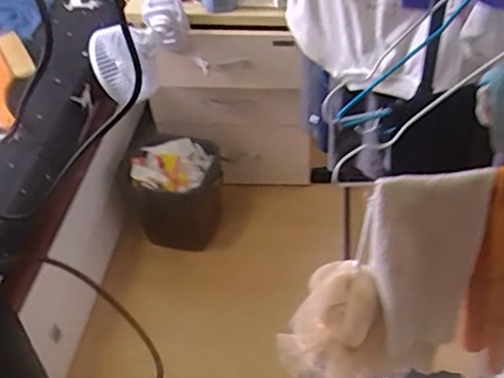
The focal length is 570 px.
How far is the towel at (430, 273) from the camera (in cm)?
67.3
